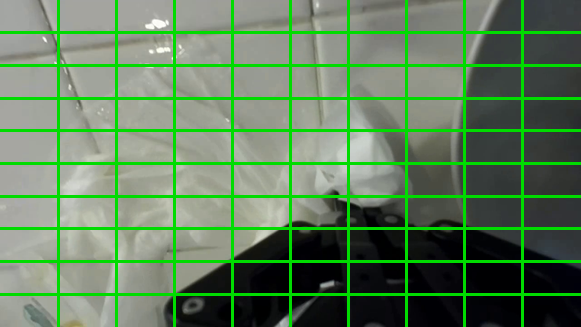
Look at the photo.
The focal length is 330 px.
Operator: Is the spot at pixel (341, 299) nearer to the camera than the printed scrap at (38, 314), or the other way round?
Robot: Closer: the spot at pixel (341, 299)
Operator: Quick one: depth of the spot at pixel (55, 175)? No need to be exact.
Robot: Depth: 7 inches.
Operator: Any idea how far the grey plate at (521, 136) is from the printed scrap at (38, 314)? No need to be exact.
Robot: About 12 inches, straight-line.
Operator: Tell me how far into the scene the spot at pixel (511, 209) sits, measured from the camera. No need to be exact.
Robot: Around 6 inches.
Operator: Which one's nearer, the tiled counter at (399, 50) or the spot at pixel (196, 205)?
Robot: Pretty sure it's the tiled counter at (399, 50).
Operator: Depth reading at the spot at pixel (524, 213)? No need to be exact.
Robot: I'd say 6 inches.
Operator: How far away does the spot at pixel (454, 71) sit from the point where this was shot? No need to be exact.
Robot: 6 inches or so.
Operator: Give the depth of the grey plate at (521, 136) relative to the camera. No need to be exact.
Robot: I'd say 6 inches.
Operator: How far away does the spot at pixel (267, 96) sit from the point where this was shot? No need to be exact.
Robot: Looks like 6 inches.
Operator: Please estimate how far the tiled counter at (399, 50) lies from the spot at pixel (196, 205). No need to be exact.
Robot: Roughly 5 inches in a straight line.
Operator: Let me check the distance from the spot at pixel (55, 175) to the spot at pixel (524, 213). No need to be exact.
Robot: Around 9 inches, point to point.
